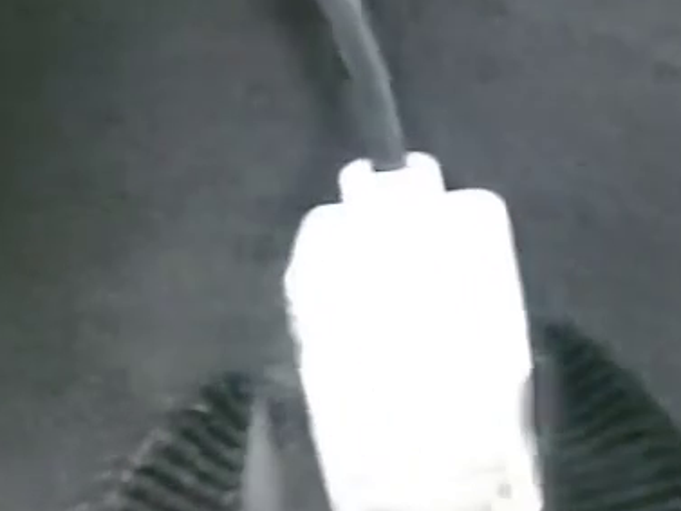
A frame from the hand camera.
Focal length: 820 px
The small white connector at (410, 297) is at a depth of 11cm.
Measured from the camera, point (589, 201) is 12cm away.
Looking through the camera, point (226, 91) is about 12cm away.
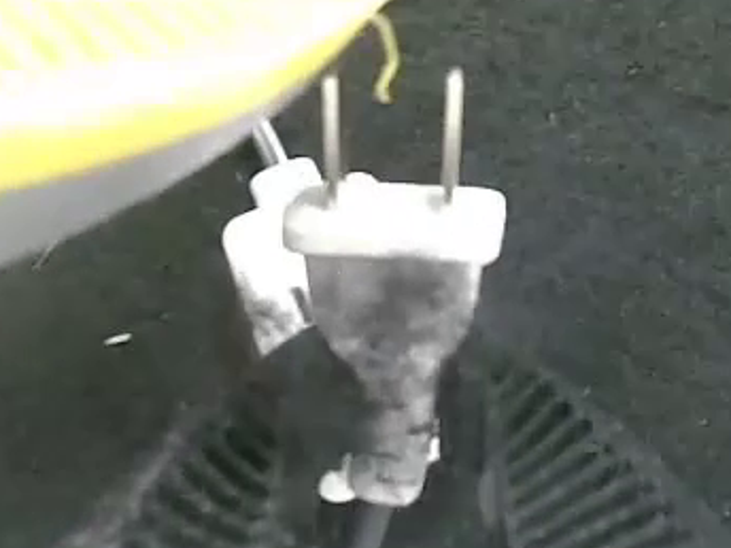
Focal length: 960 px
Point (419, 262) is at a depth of 11cm.
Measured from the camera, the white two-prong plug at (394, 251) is 11cm away.
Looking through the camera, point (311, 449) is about 11cm away.
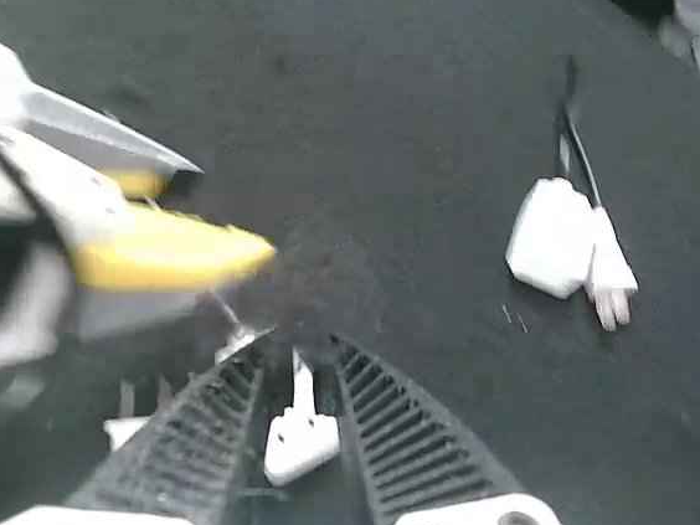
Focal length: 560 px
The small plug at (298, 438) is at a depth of 20cm.
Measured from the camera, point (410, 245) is 26cm away.
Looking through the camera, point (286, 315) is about 24cm away.
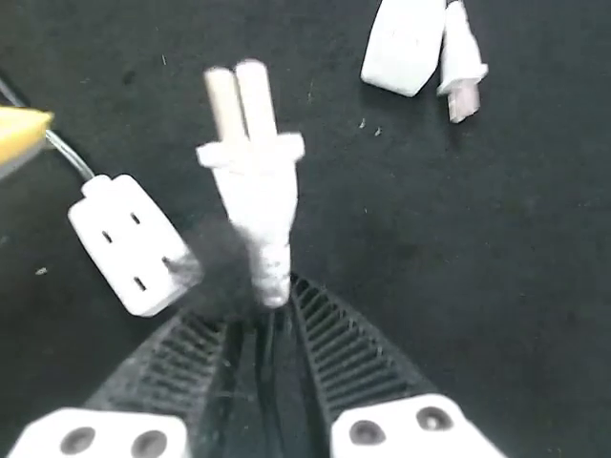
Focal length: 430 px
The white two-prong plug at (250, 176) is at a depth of 9cm.
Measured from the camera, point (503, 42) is 23cm away.
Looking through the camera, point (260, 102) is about 9cm away.
